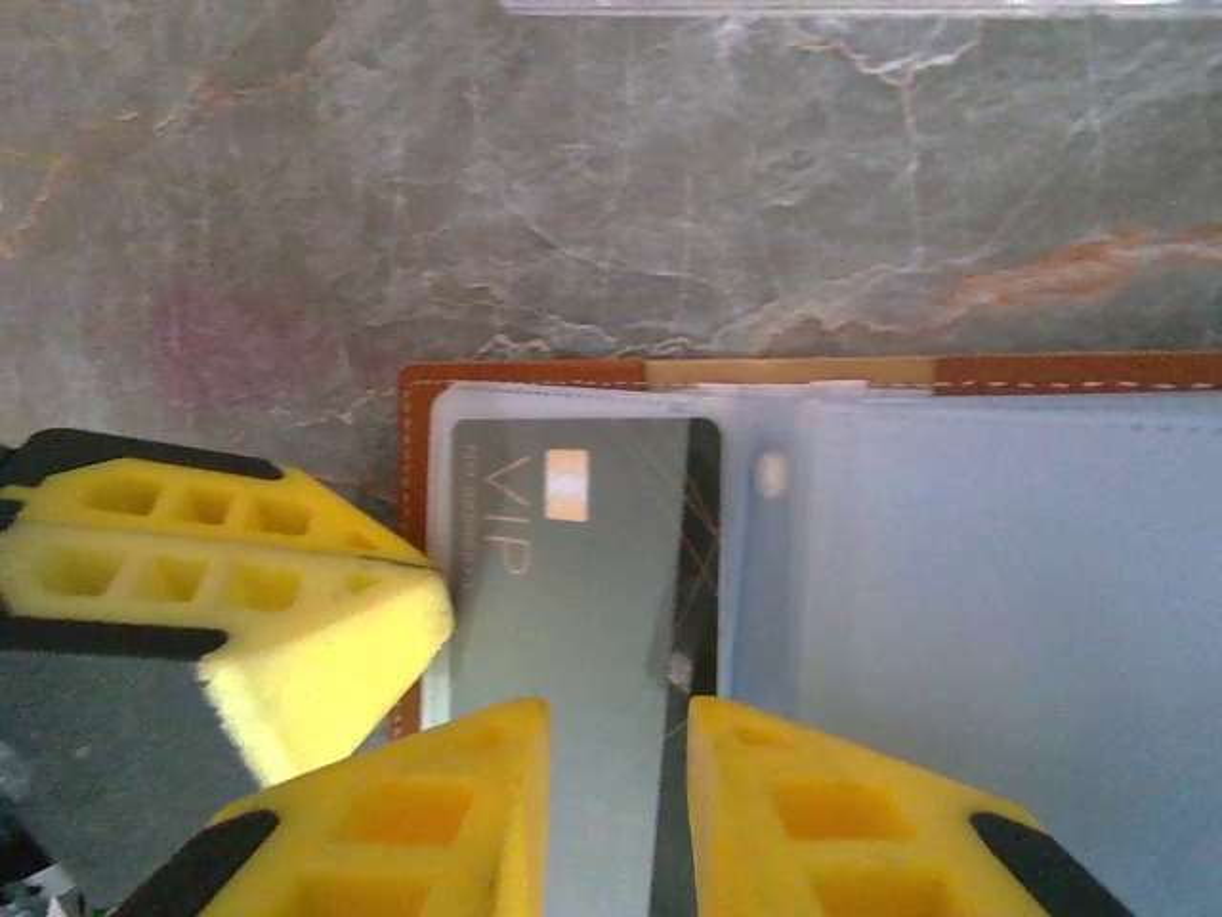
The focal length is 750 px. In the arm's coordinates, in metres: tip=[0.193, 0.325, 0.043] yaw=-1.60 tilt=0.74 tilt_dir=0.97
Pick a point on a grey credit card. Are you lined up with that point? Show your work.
Grey credit card: pixel (573, 574)
Spot straight below the gripper: (694, 689)
Error right in the picture ≈ -0.021 m
Error up in the picture ≈ 0.014 m
Picture right, in the arm's axes = (cos(yaw), sin(yaw)) = (cos(-1.60), sin(-1.60)) = (-0.029, -1.000)
Picture up, in the arm's axes = (-sin(yaw), cos(yaw)) = (1.000, -0.029)
Move = error right * picture right + error up * picture up = -0.021 * (-0.029, -1.000) + 0.014 * (1.000, -0.029) = (0.015, 0.021) m
Goal = tip + move = (0.193, 0.325) + (0.015, 0.021) = (0.208, 0.346) m
Distance to move = sqrt(0.015^2 + 0.021^2) = 0.026 m
Lined up (within 0.02 m)? 0.026 >= 0.02, so no
